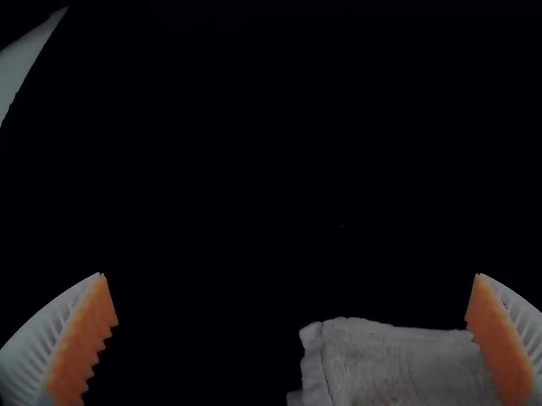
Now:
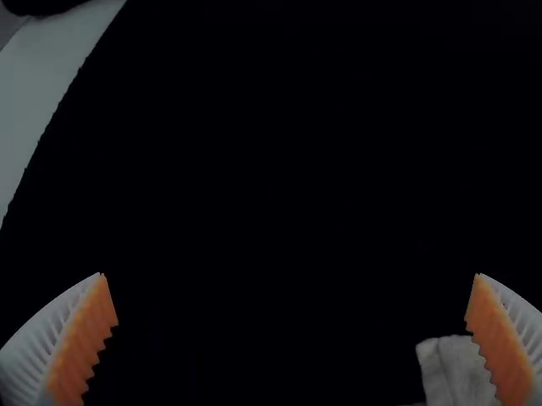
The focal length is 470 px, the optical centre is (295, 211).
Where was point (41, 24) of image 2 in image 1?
out of view
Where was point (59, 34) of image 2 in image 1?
out of view
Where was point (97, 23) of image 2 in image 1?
[28, 59]
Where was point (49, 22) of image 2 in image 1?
out of view
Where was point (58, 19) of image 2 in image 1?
out of view
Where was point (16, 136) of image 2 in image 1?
out of view
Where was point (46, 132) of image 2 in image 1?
out of view
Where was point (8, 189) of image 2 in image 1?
out of view
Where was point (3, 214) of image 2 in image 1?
out of view
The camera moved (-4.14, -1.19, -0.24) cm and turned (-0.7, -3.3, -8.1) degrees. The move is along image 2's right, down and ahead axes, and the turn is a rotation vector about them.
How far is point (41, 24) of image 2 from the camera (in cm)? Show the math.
Match in image 1: out of view, so can't triangulate
Depth by eye ~ 57.8 cm
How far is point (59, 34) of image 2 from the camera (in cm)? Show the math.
Match in image 1: out of view, so can't triangulate
Depth by eye ~ 54.6 cm
